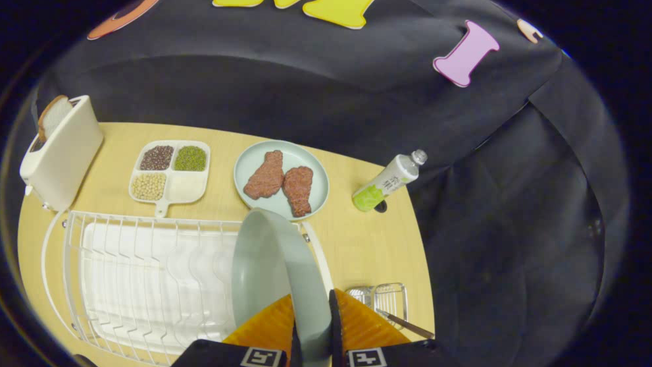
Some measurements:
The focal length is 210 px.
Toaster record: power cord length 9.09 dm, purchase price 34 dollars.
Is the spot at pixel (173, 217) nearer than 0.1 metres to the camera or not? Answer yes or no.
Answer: No.
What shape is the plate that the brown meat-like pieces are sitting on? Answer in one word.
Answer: Round
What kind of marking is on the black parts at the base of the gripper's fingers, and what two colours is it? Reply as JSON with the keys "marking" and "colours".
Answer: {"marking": "square fiducial-style tag", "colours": ["black", "white"]}
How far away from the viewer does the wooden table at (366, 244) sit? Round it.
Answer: Looks like 0.47 metres.
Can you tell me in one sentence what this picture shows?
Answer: A gripper with orange fingers holds a pale plate-like dish by a white dish rack on a light wooden table, with a toaster, a sectioned tray, a plate of brown meat-like pieces and a bottle nearby.
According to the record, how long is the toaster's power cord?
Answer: The toaster's power cord is 9.09 dm long.
